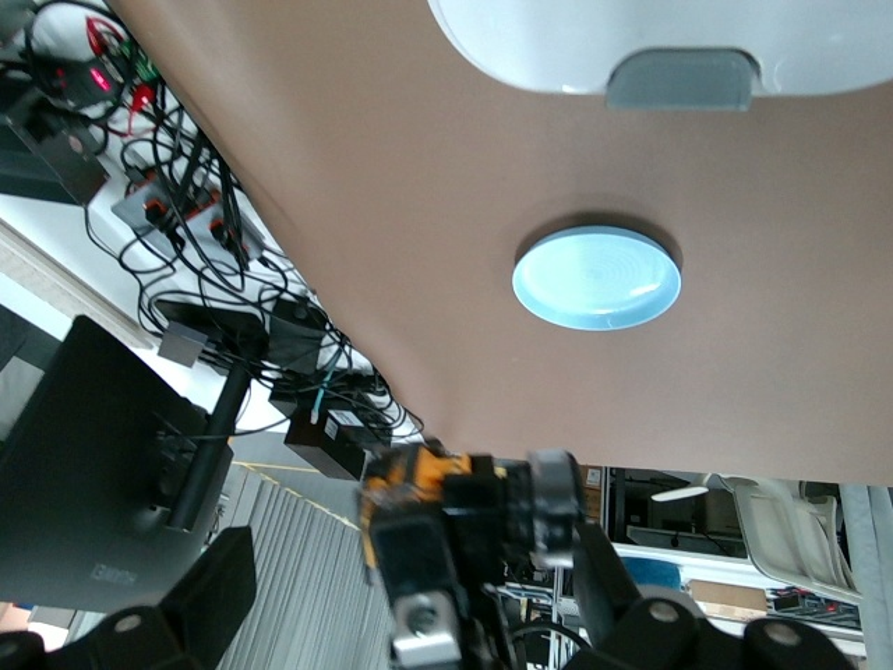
Does the grey latch measure less than 0.6 in from side to side? True or false? -> false
How far is the grey latch from me, looking through this camera, in inches? -> 10 in
